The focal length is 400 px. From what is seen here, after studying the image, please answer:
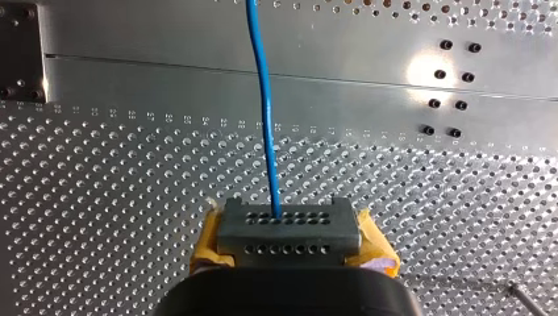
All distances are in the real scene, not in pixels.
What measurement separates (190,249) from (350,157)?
0.224 meters

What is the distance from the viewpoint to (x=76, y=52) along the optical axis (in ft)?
1.361

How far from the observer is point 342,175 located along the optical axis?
1.501 ft

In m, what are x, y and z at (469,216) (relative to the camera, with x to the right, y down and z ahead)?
(0.225, 0.057, 0.474)

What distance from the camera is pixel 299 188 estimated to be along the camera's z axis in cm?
46.2

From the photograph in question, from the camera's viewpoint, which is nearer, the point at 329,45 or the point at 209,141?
the point at 329,45

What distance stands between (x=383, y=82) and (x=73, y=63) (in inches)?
12.96

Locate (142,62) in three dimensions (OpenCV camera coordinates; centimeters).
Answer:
(-14.5, -11.2, 41.9)

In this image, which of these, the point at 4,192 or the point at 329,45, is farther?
the point at 4,192

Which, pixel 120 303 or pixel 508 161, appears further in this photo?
pixel 120 303

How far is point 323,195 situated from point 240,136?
0.119m

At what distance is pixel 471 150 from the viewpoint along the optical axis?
44.9 cm

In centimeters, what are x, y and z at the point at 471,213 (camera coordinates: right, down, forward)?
(22.8, 5.4, 47.6)

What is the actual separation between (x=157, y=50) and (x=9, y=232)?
0.952 feet

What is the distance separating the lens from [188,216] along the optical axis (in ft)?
1.549

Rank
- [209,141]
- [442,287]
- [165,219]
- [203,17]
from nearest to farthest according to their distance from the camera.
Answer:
[203,17]
[209,141]
[165,219]
[442,287]

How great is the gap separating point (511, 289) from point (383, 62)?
0.334 meters

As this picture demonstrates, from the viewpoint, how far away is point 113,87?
1.398ft

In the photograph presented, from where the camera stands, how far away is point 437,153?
0.450 metres

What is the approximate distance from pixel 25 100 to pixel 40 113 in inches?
0.74

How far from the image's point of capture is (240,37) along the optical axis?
0.411 metres

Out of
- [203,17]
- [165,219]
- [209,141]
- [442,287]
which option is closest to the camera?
[203,17]

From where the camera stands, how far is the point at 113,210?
1.540ft
